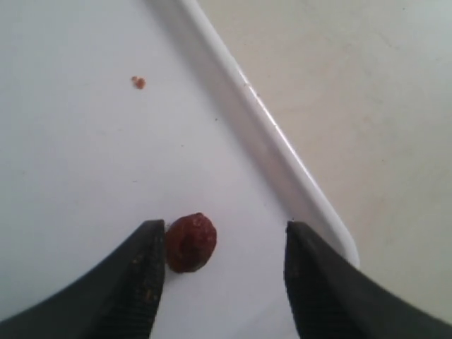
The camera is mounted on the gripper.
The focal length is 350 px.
hmm, the white tray at (64, 156)... left of my hand or right?
[1] right
[2] left
-> [2]
How far ahead, along the approach direction, is the white tray at (64, 156) from the gripper fingers?
[1] 3 cm
[2] 5 cm
-> [2]
